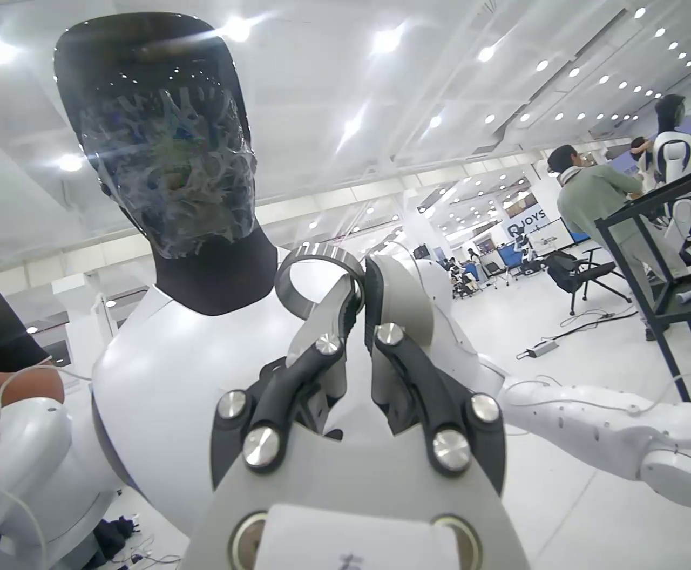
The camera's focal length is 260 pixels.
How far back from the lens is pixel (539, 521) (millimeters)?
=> 1037 mm
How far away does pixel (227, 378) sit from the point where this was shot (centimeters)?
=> 21.4 cm
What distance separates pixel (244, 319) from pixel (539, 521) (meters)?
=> 1.611 m
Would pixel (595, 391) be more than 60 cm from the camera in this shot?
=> no
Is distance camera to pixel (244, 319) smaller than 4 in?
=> no
